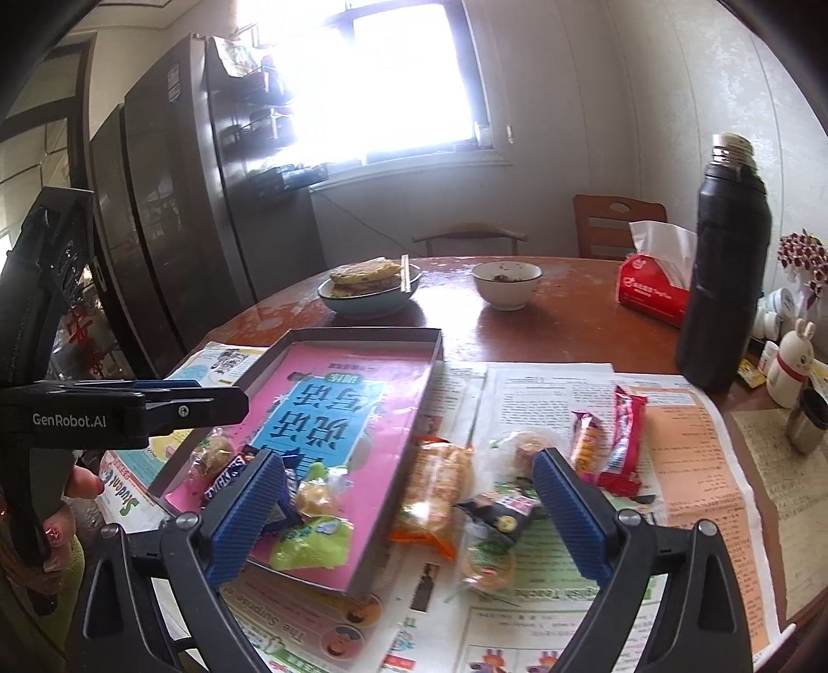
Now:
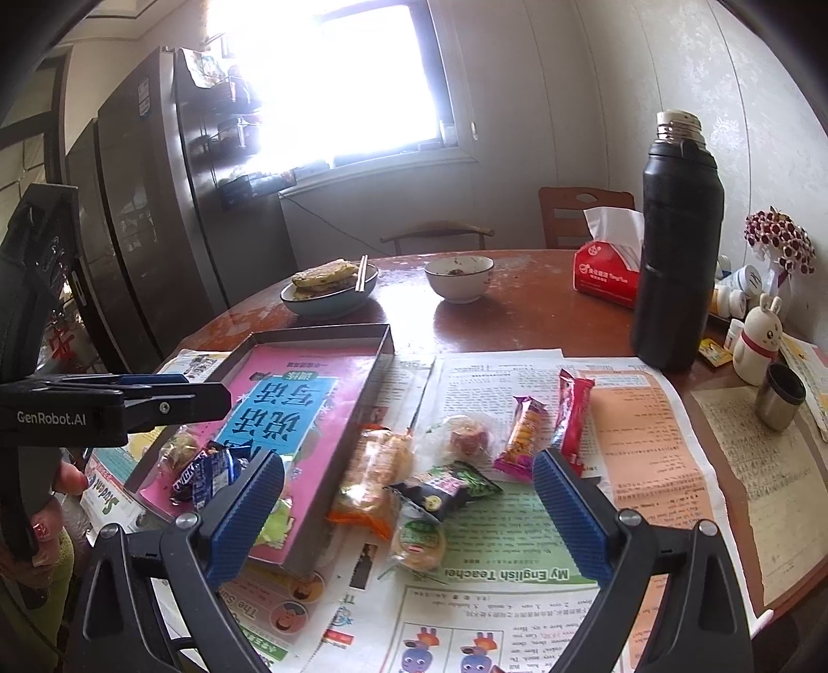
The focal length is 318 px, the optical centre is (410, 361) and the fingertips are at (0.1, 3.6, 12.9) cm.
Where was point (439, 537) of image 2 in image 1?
[510, 559]
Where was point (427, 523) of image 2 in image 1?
[501, 544]
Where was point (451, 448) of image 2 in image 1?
[516, 464]
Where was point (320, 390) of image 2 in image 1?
[368, 395]
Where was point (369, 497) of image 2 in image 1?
[436, 516]
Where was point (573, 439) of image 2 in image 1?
[632, 458]
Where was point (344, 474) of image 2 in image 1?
[405, 490]
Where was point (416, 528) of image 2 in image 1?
[488, 549]
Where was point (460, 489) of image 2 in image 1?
[533, 509]
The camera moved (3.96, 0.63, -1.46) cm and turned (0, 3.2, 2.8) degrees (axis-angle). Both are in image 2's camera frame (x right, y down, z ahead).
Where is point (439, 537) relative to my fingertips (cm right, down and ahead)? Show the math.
In image 1: (510, 559)
Lens distortion: too large to triangulate
Estimated depth ≈ 17.7 cm
Right of the camera ≈ 1.8 cm
Down from the camera ≈ 11.0 cm
From the fingertips = (right, down, depth) - fingertips = (1.8, 11.0, 17.7) - (0.1, 3.6, 12.9) = (1.7, 7.4, 4.8) cm
Would closing now pinch that exact spot? no
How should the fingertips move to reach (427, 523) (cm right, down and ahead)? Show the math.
In image 1: (501, 544)
Lens distortion: too large to triangulate
Estimated depth ≈ 18.5 cm
Right of the camera ≈ 1.1 cm
Down from the camera ≈ 10.3 cm
From the fingertips = (right, down, depth) - fingertips = (1.1, 10.3, 18.5) - (0.1, 3.6, 12.9) = (1.0, 6.7, 5.6) cm
Would closing now pinch that exact spot? no
